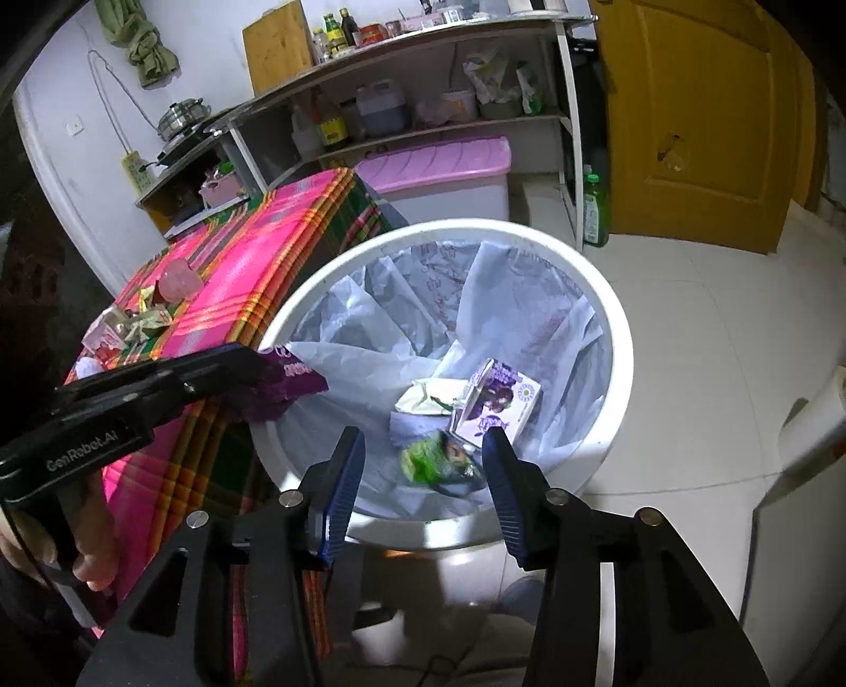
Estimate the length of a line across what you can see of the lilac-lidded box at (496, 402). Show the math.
Actual size ≈ 6.9 cm
Edge pixels: (474, 445), (514, 370)
Apparent size = √((514 − 474)² + (445 − 370)²) = 85 px
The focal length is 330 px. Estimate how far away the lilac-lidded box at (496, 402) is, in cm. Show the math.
Depth = focal length × actual size ÷ apparent size = 330 × 6.9 ÷ 85 = 26.8 cm
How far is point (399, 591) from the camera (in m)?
0.483
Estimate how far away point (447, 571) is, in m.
0.491
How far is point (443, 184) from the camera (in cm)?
76.7
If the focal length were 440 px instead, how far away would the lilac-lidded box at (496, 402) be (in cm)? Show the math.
Depth = focal length × actual size ÷ apparent size = 440 × 6.9 ÷ 85 = 35.7 cm
